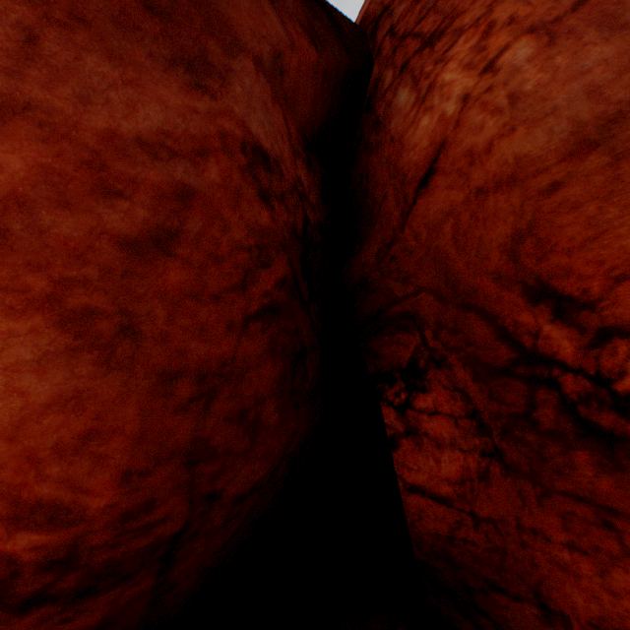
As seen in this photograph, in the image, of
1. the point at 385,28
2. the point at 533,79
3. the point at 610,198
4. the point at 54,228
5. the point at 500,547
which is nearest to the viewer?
the point at 54,228

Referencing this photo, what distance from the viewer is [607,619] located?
9.57 ft

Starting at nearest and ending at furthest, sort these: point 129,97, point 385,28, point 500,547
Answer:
point 129,97
point 500,547
point 385,28

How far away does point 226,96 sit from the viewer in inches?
94.0

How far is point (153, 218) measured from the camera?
216cm

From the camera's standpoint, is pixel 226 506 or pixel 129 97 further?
pixel 226 506

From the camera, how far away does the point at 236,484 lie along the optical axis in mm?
3264

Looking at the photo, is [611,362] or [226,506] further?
[226,506]

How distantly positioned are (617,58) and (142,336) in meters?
4.25

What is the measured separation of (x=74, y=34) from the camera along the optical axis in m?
2.05

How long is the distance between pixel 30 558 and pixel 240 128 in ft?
10.7

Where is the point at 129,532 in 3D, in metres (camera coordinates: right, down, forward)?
(-1.36, 1.59, 2.30)

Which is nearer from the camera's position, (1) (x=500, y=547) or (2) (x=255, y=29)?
(2) (x=255, y=29)

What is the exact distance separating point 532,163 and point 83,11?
3.54 metres

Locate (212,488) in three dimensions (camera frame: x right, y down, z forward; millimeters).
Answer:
(-960, 1621, 2939)

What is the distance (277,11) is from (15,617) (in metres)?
5.11

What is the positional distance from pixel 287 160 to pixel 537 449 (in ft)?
12.8

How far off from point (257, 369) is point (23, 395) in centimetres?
167

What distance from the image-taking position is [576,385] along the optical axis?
2838 millimetres

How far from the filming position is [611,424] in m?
2.67

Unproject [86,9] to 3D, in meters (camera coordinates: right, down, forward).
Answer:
(-1.52, -2.03, 2.09)

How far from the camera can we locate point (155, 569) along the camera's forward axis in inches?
106

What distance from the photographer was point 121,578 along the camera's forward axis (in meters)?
2.40
